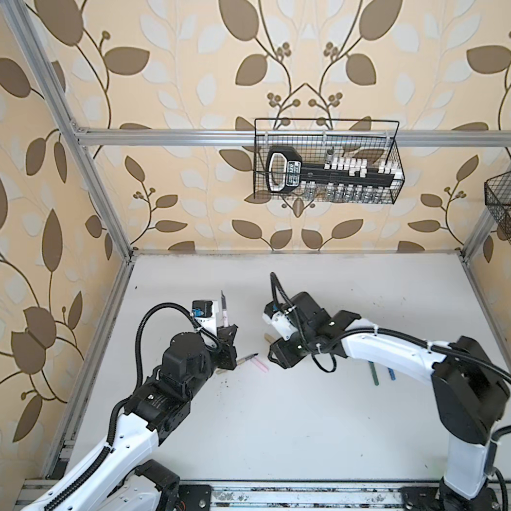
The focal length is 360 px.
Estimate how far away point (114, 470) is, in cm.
47.7
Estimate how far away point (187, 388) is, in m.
0.605
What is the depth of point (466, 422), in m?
0.481
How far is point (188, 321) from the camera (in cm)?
65.5
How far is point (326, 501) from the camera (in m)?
0.764
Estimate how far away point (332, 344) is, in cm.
63.5
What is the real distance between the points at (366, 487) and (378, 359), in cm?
37.7
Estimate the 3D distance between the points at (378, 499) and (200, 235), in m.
0.904
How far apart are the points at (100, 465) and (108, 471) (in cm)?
1.3
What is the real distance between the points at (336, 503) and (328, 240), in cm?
78.0
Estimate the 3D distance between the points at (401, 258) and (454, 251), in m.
0.196
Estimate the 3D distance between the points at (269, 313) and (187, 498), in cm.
42.7
